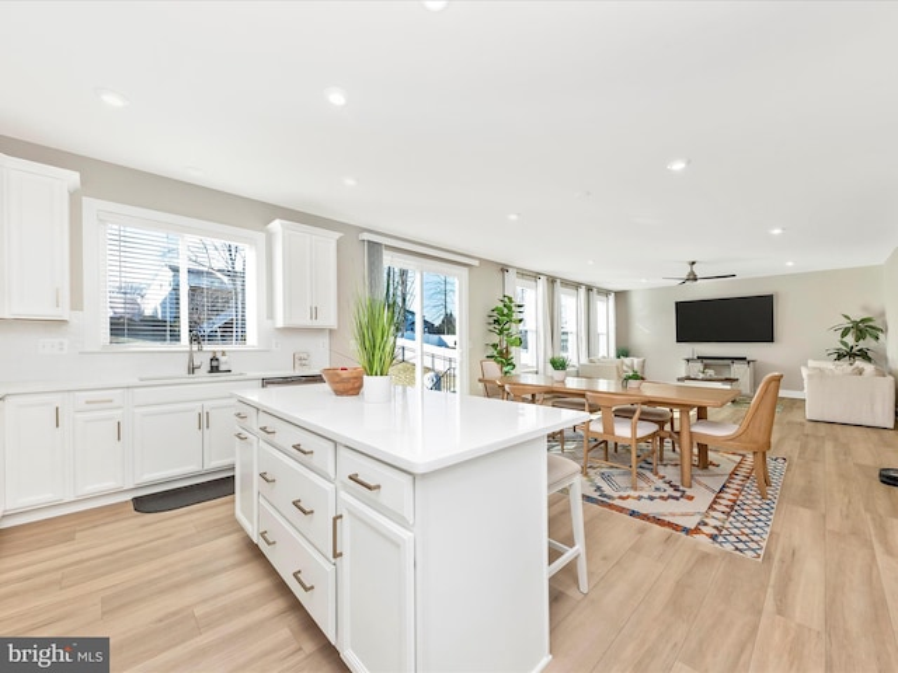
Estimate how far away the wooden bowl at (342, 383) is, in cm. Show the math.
Endpoints: (321, 375), (363, 375)
True span ≈ 22.7 cm
Span in the image = 363 - 321 = 42 px
Focal length ≈ 390 px
Distance from the camera = focal length × true span / span in the image = 390 × 22.7 / 42 = 210.8 cm
